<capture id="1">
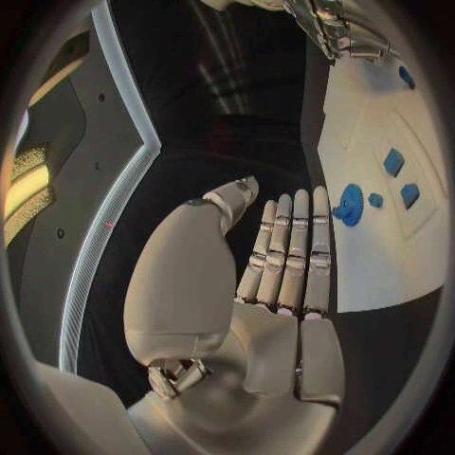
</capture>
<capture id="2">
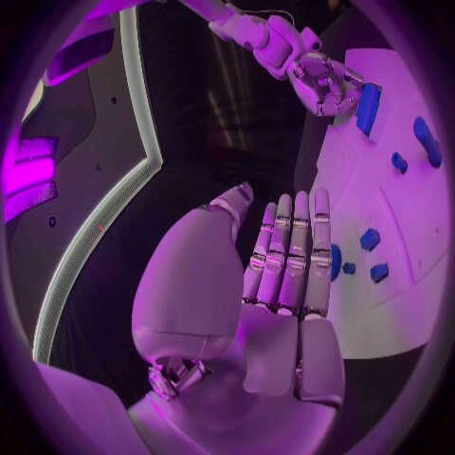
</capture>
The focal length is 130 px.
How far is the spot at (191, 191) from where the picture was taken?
around 44.2 inches

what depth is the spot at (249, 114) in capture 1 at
around 33.0 inches

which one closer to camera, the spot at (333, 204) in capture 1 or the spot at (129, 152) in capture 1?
the spot at (333, 204) in capture 1

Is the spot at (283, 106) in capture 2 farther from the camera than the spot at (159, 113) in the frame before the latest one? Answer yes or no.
no

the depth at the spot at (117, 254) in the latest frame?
around 35.1 inches

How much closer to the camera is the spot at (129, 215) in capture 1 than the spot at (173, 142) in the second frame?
7.3 inches

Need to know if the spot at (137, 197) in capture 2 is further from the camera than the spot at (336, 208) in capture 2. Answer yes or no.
yes

